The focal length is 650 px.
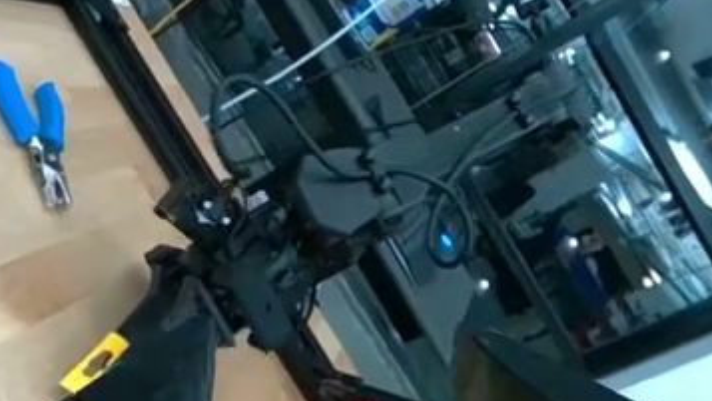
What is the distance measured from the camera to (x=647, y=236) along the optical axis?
3.525 metres

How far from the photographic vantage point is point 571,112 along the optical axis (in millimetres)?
681

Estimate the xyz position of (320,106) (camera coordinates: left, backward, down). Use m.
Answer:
(0.067, -1.136, -0.162)

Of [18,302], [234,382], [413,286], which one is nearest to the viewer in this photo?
[18,302]

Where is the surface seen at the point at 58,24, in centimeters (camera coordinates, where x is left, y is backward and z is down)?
(32.1, -66.9, -19.0)

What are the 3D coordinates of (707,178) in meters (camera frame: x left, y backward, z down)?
(-1.733, -3.477, -0.102)

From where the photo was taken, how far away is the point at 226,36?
3463 mm

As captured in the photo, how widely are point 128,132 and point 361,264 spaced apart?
55.7 cm

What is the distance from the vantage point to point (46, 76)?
59.9cm

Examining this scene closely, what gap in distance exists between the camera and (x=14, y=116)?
50.2 cm

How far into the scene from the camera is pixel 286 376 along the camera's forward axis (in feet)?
2.330

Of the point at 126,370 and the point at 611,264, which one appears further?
the point at 611,264

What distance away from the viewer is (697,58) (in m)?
3.454

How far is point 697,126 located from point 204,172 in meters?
3.304

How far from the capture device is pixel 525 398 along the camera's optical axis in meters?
0.082

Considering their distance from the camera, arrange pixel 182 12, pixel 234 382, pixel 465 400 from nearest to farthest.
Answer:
pixel 465 400, pixel 234 382, pixel 182 12

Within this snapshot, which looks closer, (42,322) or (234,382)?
(42,322)

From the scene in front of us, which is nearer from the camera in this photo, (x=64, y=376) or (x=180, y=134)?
(x=64, y=376)

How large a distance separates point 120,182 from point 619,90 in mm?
3307

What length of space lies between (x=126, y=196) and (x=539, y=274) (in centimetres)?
328.1

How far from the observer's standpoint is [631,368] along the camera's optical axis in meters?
3.524

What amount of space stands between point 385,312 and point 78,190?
2.265ft

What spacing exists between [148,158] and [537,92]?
1.328ft
